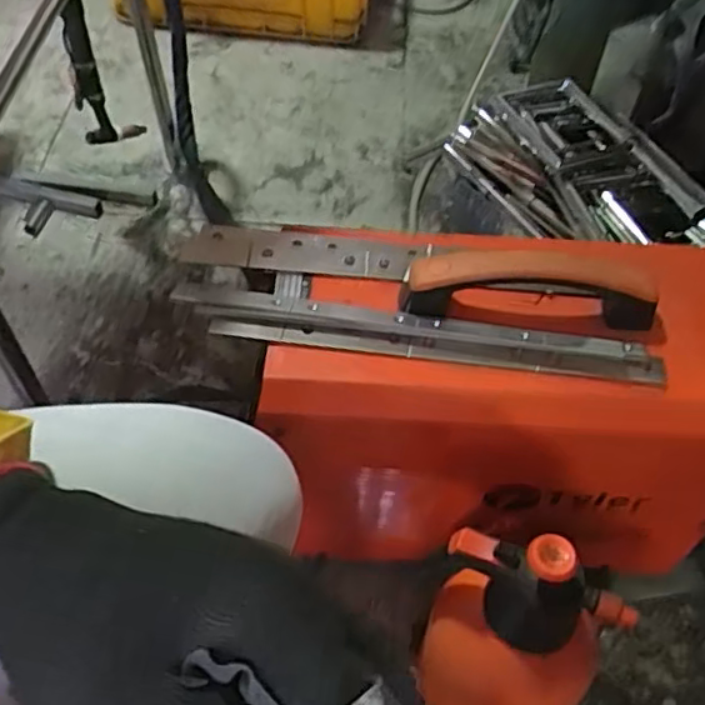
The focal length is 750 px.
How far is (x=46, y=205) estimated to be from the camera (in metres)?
1.23

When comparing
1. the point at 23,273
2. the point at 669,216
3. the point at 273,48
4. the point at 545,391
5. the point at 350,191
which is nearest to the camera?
the point at 545,391

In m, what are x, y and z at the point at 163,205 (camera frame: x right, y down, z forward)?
(-0.307, -0.238, 1.219)

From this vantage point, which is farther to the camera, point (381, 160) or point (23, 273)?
point (381, 160)

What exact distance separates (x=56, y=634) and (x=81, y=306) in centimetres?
90.5

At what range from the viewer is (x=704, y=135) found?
37.53 inches

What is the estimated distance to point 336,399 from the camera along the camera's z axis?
0.59 metres

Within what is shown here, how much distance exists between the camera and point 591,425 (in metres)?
0.59

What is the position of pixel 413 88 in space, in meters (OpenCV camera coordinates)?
(0.116, -0.508, 1.444)

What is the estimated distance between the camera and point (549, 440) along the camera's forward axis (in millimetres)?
599

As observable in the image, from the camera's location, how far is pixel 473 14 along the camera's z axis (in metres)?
1.64

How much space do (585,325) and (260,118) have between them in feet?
3.19

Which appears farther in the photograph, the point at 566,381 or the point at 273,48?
the point at 273,48

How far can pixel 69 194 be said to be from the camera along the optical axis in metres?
1.24

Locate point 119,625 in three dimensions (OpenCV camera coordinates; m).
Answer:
(-0.068, 0.080, 0.220)

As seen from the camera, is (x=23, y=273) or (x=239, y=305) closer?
(x=239, y=305)

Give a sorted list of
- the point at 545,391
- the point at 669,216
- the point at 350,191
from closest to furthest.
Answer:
the point at 545,391 < the point at 669,216 < the point at 350,191

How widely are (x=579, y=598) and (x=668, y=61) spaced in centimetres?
72.0

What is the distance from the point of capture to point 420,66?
1.54m

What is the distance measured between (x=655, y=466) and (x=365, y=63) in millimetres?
1149

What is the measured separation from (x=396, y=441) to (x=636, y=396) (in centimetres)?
19.2

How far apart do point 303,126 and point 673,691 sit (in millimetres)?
1063

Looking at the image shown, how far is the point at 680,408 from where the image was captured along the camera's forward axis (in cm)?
58.7
